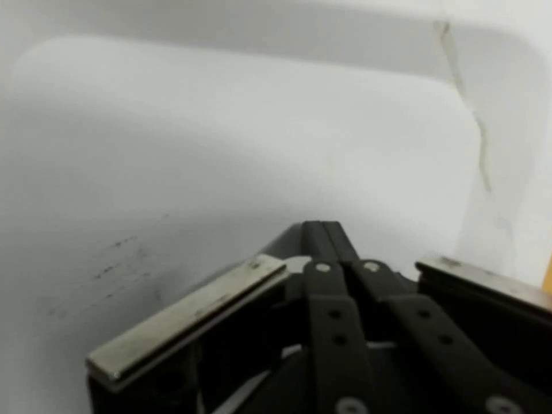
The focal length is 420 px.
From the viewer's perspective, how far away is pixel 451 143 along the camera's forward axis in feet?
0.551

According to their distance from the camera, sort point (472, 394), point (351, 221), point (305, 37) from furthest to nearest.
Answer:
point (351, 221)
point (305, 37)
point (472, 394)

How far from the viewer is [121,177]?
0.154 meters

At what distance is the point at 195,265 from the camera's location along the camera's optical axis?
16.8 cm

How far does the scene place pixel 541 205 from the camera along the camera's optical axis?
0.181m

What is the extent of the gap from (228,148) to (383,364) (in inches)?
3.76

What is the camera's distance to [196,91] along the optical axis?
149 millimetres

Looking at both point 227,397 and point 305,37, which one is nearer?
point 227,397

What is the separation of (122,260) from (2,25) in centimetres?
9.1

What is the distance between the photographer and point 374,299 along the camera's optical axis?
11.6 cm

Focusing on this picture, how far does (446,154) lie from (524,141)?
0.030 m

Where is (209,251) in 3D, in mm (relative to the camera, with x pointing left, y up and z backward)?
(27, -18, -168)

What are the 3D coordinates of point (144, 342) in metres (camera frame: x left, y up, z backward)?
(0.029, -0.030, -0.092)

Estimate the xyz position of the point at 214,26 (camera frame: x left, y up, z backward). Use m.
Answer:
(0.021, 0.062, -0.144)

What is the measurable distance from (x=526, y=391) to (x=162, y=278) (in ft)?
0.416

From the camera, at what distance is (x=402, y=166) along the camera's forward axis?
0.168m

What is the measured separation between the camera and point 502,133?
169 millimetres

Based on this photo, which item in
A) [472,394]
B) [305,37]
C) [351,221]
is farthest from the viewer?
[351,221]

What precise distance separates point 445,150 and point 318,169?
1.98 inches

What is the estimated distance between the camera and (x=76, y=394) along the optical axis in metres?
0.177

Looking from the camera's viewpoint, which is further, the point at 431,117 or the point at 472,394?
the point at 431,117

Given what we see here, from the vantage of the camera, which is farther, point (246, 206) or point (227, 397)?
point (246, 206)
